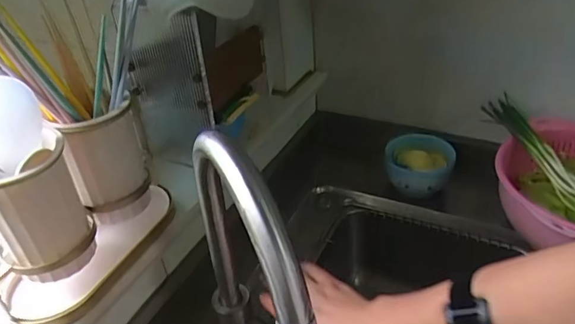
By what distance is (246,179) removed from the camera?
30.4 centimetres

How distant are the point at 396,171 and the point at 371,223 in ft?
0.34

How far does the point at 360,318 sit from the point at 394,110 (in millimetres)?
730

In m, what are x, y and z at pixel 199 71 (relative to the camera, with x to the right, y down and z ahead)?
(-0.103, -0.106, 0.548)

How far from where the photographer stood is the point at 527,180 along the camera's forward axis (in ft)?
2.34

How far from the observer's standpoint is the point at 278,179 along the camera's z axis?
82.2cm

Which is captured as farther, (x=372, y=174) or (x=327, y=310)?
(x=372, y=174)

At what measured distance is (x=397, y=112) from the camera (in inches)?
42.58

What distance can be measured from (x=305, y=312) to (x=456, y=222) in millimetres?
513

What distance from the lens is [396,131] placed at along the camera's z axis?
32.89 inches

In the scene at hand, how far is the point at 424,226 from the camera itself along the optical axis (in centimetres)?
76.0

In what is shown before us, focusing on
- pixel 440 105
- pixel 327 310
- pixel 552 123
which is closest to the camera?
pixel 327 310

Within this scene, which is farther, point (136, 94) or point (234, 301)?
point (136, 94)

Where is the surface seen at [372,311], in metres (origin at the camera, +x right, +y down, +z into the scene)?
(0.078, 0.137, 0.428)

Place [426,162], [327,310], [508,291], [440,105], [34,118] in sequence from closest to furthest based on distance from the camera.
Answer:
1. [508,291]
2. [34,118]
3. [327,310]
4. [426,162]
5. [440,105]

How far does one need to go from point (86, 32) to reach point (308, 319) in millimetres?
379

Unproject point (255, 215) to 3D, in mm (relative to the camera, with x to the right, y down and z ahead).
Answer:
(-20, 33, 293)

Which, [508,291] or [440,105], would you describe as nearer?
[508,291]

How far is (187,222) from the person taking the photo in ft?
1.93

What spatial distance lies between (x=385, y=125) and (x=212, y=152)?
0.59 m

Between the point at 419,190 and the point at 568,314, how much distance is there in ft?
1.48

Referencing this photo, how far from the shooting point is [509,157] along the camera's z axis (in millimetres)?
692

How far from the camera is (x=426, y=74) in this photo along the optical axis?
0.89 metres
